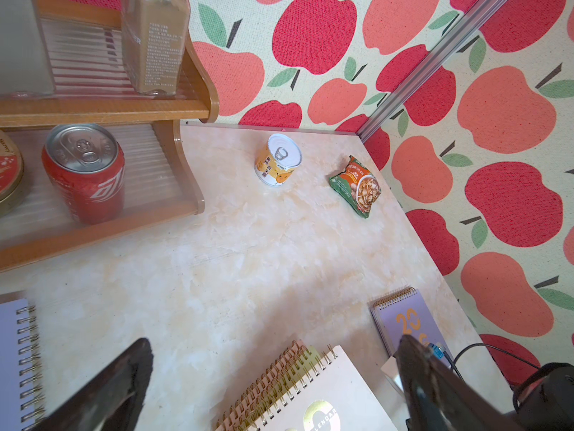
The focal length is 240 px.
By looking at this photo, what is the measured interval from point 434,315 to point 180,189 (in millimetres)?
572

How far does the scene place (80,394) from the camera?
0.211 feet

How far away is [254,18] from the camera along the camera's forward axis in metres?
0.377

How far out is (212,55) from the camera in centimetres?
39.1

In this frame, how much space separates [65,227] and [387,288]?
21.41 inches

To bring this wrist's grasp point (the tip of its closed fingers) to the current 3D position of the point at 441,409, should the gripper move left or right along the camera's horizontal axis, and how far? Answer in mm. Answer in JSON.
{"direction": "right", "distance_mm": 52}

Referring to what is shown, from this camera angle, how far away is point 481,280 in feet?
2.109

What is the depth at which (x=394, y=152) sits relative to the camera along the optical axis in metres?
0.764

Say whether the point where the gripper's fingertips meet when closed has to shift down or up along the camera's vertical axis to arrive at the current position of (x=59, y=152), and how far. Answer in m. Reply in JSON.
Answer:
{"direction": "up", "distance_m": 0.100}

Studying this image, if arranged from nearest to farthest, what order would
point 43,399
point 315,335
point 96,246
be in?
point 43,399 → point 96,246 → point 315,335

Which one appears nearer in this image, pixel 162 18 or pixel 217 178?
pixel 162 18

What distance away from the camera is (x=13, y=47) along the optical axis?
14.4 cm

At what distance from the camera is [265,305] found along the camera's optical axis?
35.9cm

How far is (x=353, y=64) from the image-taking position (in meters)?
0.559

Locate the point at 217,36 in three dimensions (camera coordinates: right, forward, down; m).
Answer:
(-0.111, 0.373, -0.267)

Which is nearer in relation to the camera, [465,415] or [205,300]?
[465,415]

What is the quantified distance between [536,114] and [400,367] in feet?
2.243

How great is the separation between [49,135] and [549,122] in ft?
2.649

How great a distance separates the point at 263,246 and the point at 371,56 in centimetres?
48.5

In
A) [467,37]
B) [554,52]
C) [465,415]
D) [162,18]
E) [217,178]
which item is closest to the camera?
[465,415]

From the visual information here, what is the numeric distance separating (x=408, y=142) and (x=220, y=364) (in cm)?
71.8

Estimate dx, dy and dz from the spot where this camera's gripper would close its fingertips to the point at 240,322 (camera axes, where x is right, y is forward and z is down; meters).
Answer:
(-0.058, 0.232, 0.088)

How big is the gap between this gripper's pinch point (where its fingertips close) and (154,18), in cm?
23.2

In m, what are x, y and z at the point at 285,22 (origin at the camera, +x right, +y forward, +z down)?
(-0.003, 0.408, -0.309)

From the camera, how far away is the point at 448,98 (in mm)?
641

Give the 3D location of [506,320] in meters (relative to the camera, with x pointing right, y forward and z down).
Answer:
(0.520, 0.619, 0.235)
